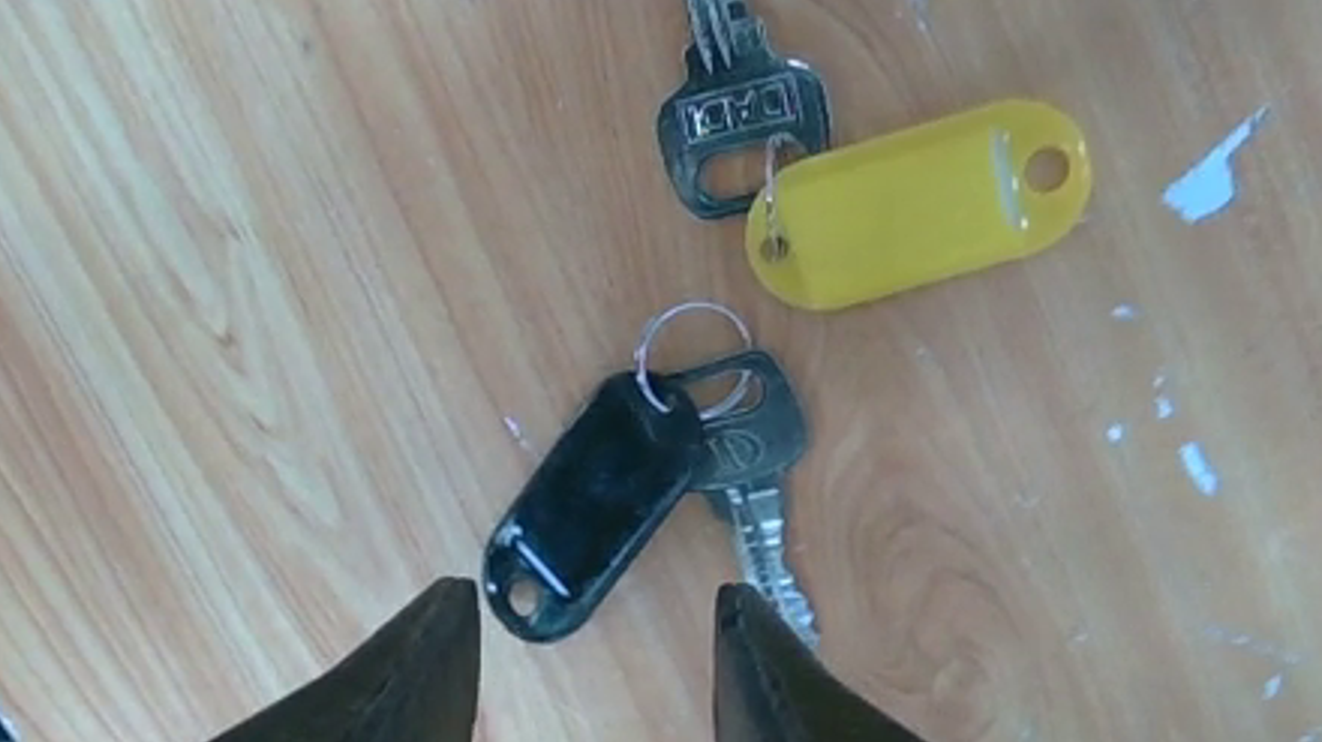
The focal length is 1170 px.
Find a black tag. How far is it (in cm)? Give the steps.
Position in the image: (623, 464)
Edges: (502, 620), (681, 390)
Apparent span = √((681 − 502)² + (620 − 390)²) = 291 px
True span ≈ 4.8 cm
Distance = focal length × true span / apparent span = 1170 × 4.8 / 291 = 19.3 cm
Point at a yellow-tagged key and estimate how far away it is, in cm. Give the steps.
Position in the image: (947, 196)
Edges: (748, 255), (1086, 157)
Apparent span = √((1086 − 748)² + (255 − 157)²) = 352 px
True span ≈ 4.9 cm
Distance = focal length × true span / apparent span = 1170 × 4.9 / 352 = 16.3 cm
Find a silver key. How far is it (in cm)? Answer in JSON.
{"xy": [743, 97], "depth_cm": 16.6}
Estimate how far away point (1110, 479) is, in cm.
17.6
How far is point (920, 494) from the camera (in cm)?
18.1
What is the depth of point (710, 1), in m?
0.164
